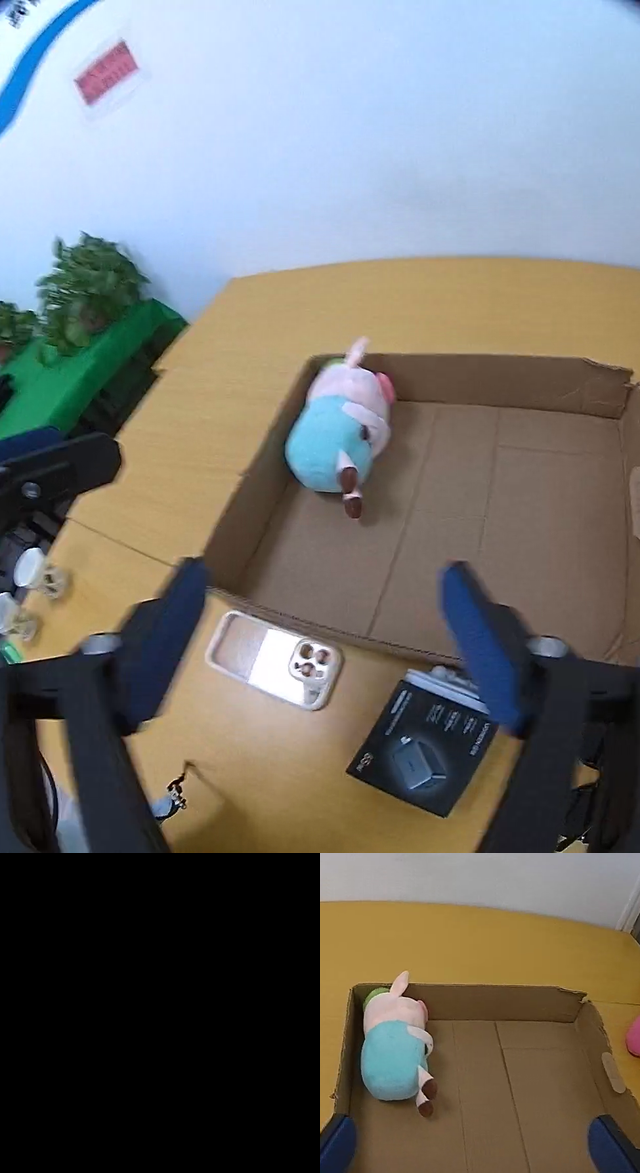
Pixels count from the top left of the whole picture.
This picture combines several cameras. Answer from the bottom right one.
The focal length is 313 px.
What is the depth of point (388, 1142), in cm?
39.1
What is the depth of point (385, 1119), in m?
0.41
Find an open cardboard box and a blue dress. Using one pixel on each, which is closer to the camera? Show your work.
Open cardboard box: pixel (614, 1070), depth ≈ 46.0 cm
Blue dress: pixel (396, 1050), depth ≈ 38.6 cm
Comparison: 38.6 < 46.0
Closer: blue dress
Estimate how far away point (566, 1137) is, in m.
0.44
